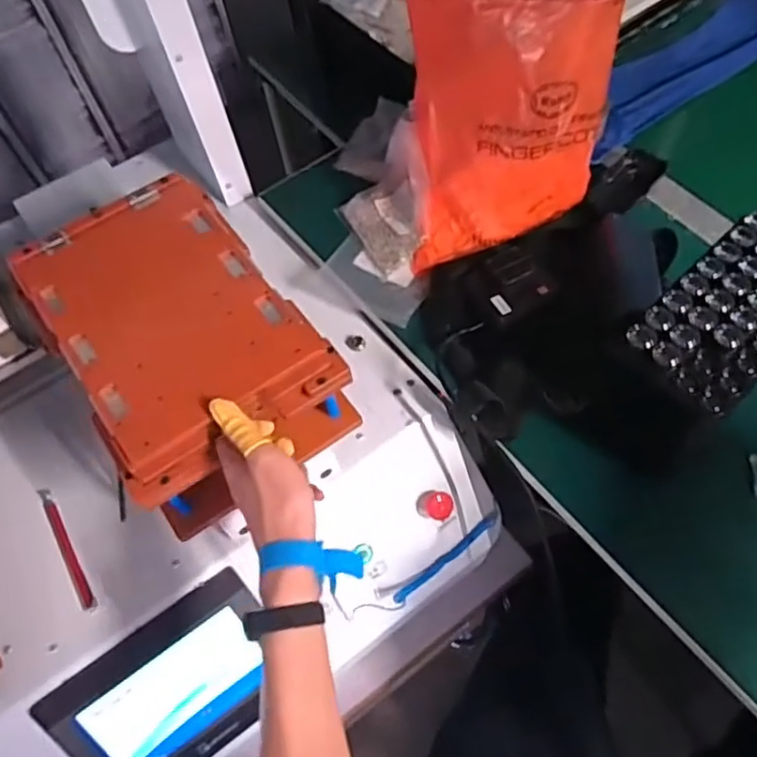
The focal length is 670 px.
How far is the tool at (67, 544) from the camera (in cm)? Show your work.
Edge pixels: (42, 491), (92, 610)
Actual span parallel to the image plane ≈ 12.3 cm
Span in the image = sqrt((92 - 42)^2 + (610 - 491)^2) = 129 px
Depth = focal length * actual span / span in the image = 670 * 12.3 / 129 = 63.9 cm
